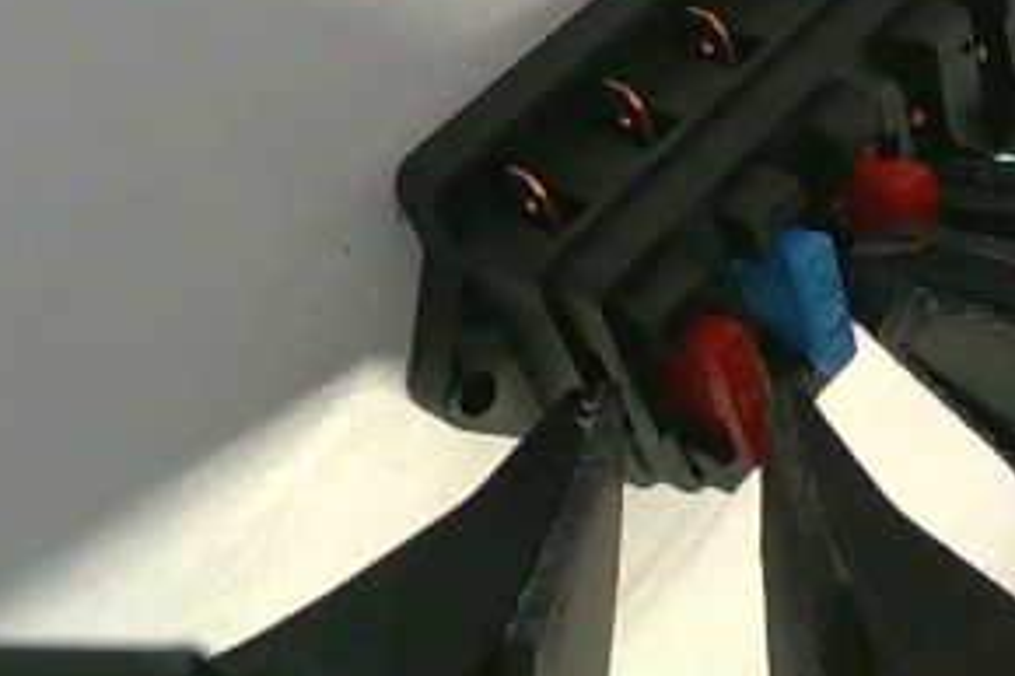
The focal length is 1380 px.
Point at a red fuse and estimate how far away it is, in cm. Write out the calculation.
Pixel: (712, 380)
Edges: (717, 316), (717, 439)
Size in pixels = 439 - 316 = 123 px
Real size ~ 1.3 cm
Distance = focal length * real size / size in pixels = 1380 * 1.3 / 123 = 14.6 cm
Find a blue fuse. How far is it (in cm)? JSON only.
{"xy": [799, 299], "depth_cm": 14.3}
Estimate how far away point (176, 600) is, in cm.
13.8
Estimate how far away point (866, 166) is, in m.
0.149
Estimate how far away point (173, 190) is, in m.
0.122
